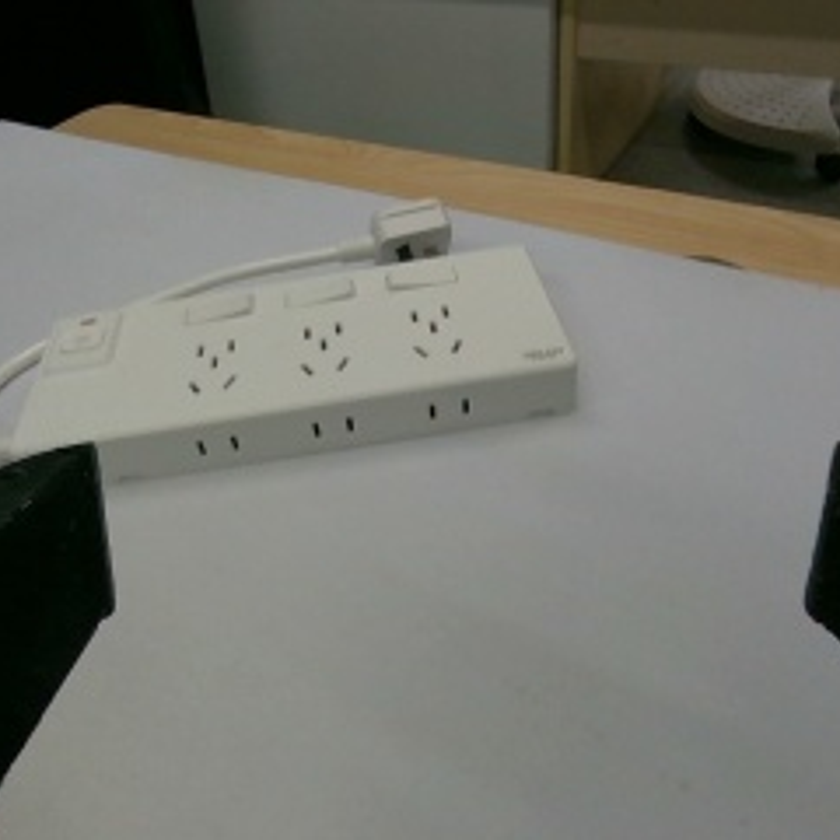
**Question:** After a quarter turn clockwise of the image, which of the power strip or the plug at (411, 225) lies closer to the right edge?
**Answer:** the plug

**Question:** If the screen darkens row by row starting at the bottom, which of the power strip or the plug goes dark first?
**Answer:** the power strip

